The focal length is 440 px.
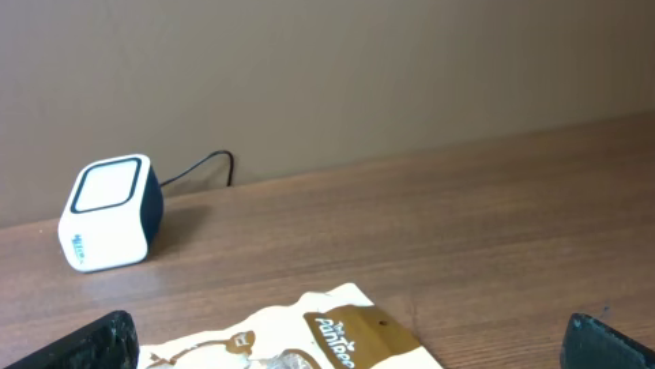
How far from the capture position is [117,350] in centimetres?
9.1

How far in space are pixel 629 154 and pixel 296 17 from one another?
44.7 cm

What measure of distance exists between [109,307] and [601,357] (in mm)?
455

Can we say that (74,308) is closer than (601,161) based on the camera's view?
Yes

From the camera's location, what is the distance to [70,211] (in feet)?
1.641

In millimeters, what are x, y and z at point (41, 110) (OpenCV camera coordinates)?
(-379, -98, 600)

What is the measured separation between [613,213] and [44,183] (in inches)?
28.44

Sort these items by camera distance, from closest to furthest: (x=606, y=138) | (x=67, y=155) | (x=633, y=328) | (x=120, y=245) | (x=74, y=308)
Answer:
(x=633, y=328) < (x=74, y=308) < (x=120, y=245) < (x=606, y=138) < (x=67, y=155)

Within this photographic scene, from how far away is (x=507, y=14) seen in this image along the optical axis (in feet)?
1.828

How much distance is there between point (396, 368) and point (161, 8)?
492mm

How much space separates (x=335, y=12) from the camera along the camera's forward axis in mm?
553

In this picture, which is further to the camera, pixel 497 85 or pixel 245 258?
pixel 497 85

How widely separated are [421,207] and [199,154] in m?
0.324

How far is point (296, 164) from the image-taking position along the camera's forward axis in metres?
0.642

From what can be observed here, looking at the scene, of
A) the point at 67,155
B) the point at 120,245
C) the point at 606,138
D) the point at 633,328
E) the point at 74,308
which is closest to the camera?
the point at 633,328

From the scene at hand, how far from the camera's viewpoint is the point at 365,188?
0.566 metres

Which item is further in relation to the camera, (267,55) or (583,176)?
(267,55)

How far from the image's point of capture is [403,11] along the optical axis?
0.554 metres

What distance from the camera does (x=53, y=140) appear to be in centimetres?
61.9

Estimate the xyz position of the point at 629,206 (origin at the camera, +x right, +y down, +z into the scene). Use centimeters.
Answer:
(30.5, 2.2, 42.7)

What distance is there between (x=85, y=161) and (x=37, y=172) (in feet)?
0.231

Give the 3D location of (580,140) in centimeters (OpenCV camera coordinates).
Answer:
(34.2, -5.9, 57.5)

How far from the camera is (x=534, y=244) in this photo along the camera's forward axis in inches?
15.87
